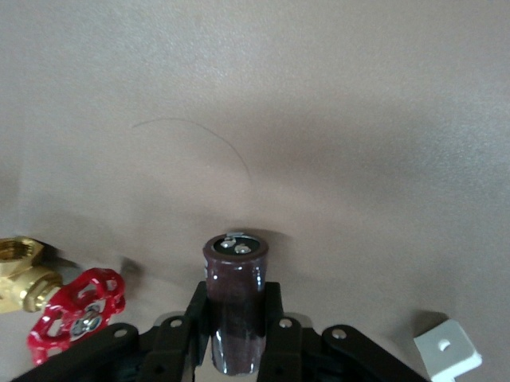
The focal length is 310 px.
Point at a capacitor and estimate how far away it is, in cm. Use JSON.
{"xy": [234, 302], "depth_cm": 13.1}
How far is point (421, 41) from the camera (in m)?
0.130
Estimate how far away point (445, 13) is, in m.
0.126
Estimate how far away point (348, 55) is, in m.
0.134
